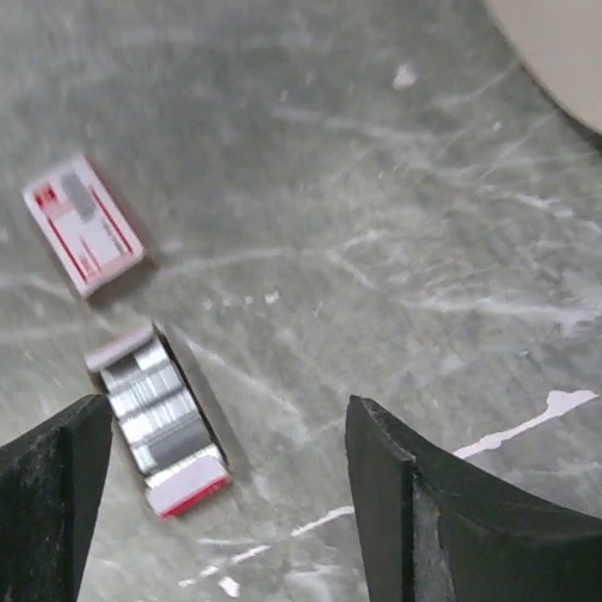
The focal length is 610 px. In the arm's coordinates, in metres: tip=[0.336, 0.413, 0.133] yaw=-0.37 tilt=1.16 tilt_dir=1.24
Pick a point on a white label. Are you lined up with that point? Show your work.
White label: pixel (89, 232)
Going straight down, the gripper lands at: (266, 458)
Error right in the image ≈ -0.083 m
Error up in the image ≈ 0.105 m
Image right, in the arm's axes = (cos(yaw), sin(yaw)) = (cos(-0.37), sin(-0.37)) = (0.932, -0.362)
Image up, in the arm's axes = (-sin(yaw), cos(yaw)) = (0.362, 0.932)
Move = error right * image right + error up * image up = -0.083 * (0.932, -0.362) + 0.105 * (0.362, 0.932) = (-0.039, 0.128) m
New position = tip + move = (0.336, 0.413) + (-0.039, 0.128) = (0.297, 0.541) m
Length of the move = sqrt((-0.039)^2 + 0.128^2) = 0.134 m
Lined up (within 0.02 m)? 0.134 >= 0.02, so no
